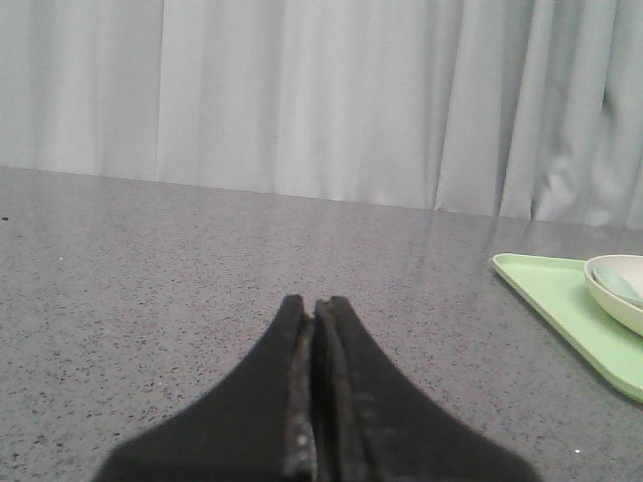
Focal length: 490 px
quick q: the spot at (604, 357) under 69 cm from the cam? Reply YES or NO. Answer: YES.
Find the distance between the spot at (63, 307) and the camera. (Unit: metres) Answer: 0.355
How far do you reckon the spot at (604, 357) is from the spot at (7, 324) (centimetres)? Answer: 41.5
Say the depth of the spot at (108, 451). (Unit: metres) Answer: 0.230
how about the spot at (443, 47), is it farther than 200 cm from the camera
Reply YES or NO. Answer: NO.
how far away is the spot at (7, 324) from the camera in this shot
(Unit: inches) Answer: 12.8
